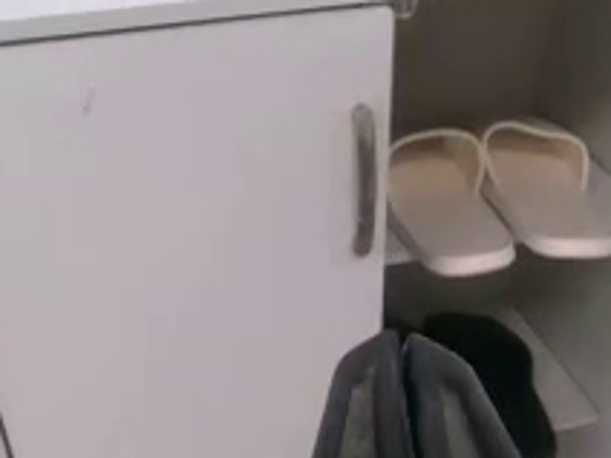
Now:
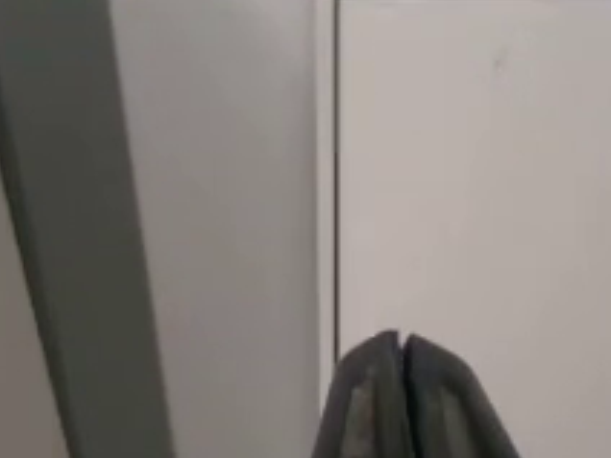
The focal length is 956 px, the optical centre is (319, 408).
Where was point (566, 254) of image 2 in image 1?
[208, 287]
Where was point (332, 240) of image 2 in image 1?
out of view
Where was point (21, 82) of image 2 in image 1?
out of view
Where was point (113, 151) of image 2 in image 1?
out of view
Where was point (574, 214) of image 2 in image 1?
[206, 246]
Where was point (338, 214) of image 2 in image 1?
out of view
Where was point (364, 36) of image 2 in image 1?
out of view
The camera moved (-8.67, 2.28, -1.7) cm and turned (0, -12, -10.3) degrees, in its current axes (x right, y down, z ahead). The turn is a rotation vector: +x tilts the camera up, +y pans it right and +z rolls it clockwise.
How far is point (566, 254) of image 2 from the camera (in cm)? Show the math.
In image 1: (208, 287)
Lens distortion: small
With the camera's turn undone = (208, 287) rotated by (0, 12, 10.3) degrees = (431, 287)
Shift in x = 431 − 566 = -135 px
Pixels from centre = 431 − 319 = 112 px
Depth = (focal length × move right − pixels from centre × move ahead) / shift = (956 × (-8.67) − 112 × (-1.7)) / (-135) = (-8288.52 − (-190.4)) / (-135) = -8098.12 / (-135) = 60.0 cm
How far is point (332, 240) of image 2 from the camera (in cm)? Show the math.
In image 1: out of view, so can't triangulate
Depth ≈ 59.8 cm
